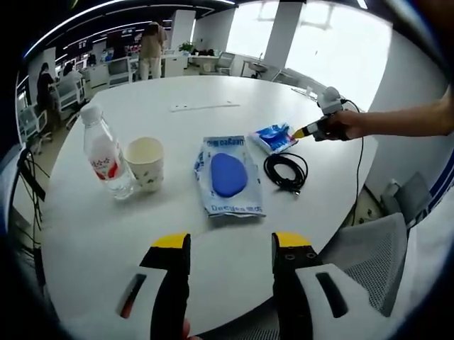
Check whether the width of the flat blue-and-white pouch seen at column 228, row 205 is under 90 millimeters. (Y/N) N
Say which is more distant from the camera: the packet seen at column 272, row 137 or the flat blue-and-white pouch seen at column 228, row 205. The packet
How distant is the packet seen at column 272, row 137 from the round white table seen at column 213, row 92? 456 millimeters
